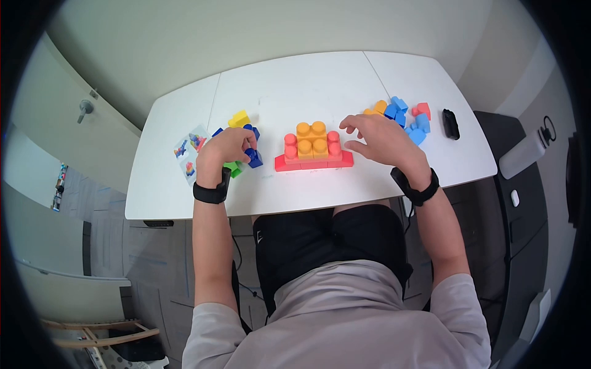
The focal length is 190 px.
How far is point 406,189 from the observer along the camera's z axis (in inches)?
11.71

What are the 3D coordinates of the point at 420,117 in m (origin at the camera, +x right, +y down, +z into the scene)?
(0.359, -0.177, 0.421)

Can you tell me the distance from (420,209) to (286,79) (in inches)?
22.59

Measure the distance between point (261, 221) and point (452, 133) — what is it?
0.687 metres

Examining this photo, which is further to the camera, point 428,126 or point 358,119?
point 428,126

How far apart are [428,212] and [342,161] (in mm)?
238

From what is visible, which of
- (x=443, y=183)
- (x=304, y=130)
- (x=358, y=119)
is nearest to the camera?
(x=358, y=119)

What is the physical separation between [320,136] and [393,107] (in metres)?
0.280

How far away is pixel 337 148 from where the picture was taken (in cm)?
39.7

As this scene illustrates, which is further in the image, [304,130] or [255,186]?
[255,186]

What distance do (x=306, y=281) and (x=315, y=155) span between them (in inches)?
11.20

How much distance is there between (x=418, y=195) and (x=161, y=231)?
5.282 ft

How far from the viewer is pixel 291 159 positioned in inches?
16.75

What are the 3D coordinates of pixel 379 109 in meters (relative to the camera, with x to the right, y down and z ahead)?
(0.246, -0.200, 0.469)

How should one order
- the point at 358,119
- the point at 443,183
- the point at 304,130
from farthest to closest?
1. the point at 443,183
2. the point at 304,130
3. the point at 358,119

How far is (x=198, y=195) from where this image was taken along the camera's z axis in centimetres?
32.1

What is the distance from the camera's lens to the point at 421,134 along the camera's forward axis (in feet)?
1.428

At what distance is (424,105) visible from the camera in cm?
45.4

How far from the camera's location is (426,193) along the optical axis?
0.250 m

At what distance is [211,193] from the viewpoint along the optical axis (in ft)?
1.031

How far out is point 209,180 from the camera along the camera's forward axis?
0.311m

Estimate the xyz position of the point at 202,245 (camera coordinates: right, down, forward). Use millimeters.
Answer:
(-170, 123, 315)
